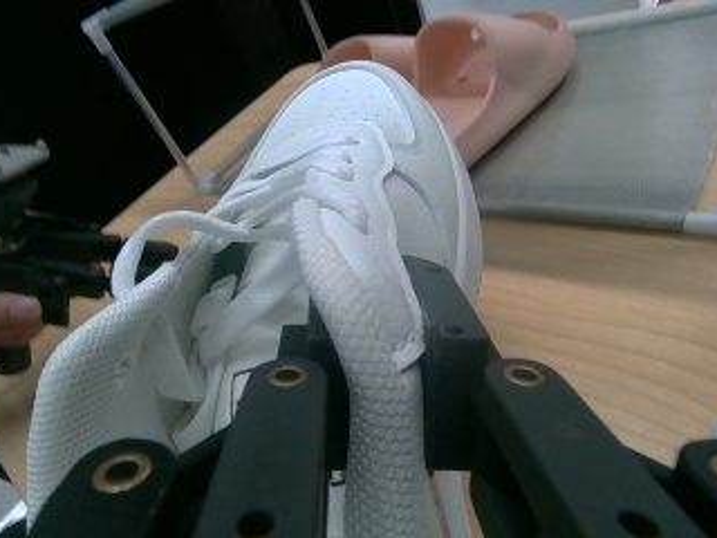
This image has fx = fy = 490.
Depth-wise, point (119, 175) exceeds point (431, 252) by 114cm.
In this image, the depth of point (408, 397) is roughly 8cm.
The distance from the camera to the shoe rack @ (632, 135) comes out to 32cm.
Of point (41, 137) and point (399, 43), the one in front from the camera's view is point (399, 43).
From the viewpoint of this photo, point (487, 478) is 7cm away.
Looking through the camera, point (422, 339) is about 8cm away.
